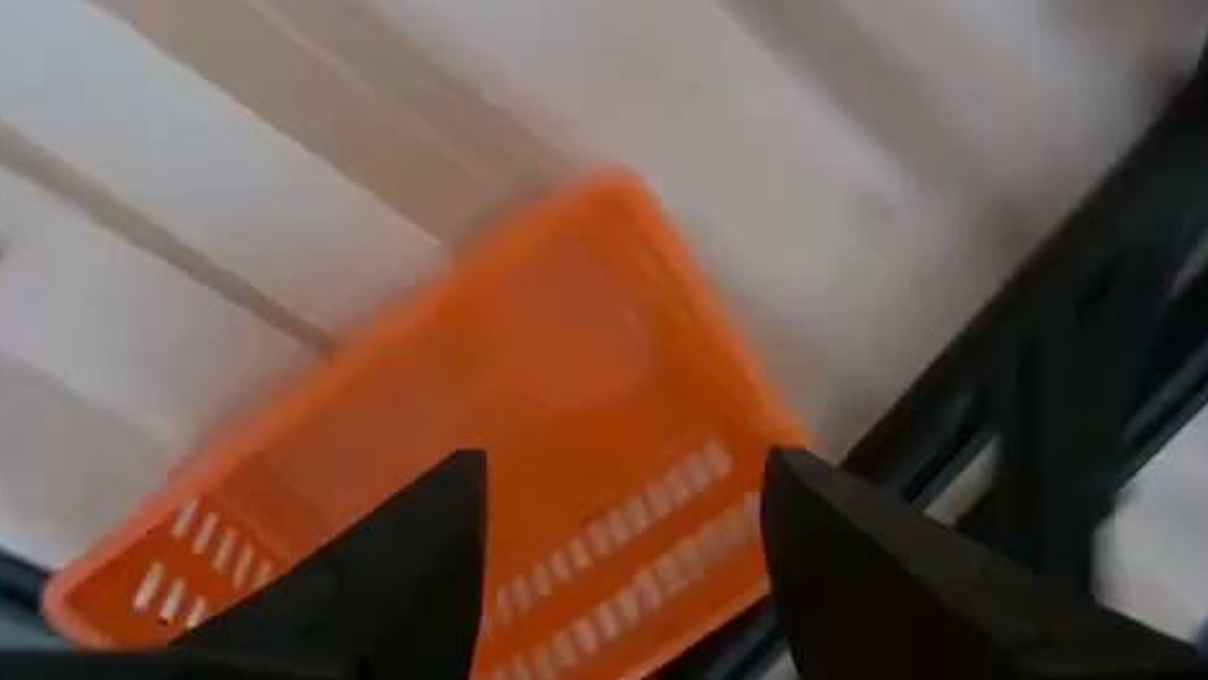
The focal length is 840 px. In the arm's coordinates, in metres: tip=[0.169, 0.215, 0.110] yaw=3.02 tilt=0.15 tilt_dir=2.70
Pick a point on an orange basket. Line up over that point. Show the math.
Orange basket: at (565, 361)
Spot straight below the gripper: (521, 224)
Offset right in the image ≈ 0.013 m
Offset up in the image ≈ -0.042 m
Image right, in the arm's axes = (cos(yaw), sin(yaw)) = (cos(3.02), sin(3.02)) = (-0.993, 0.121)
Image up, in the arm's axes = (-sin(yaw), cos(yaw)) = (-0.121, -0.993)
Move = offset right × image right + offset up × image up = 0.013 × (-0.993, 0.121) + (-0.042) × (-0.121, -0.993) = (-0.008, 0.043) m
New position = tip + move = (0.169, 0.215) + (-0.008, 0.043) = (0.161, 0.258) m
Distance to move = √((-0.008)² + 0.043²) = 0.044 m
Lined up already (within 0.02 m)? 0.044 ≥ 0.02, so no
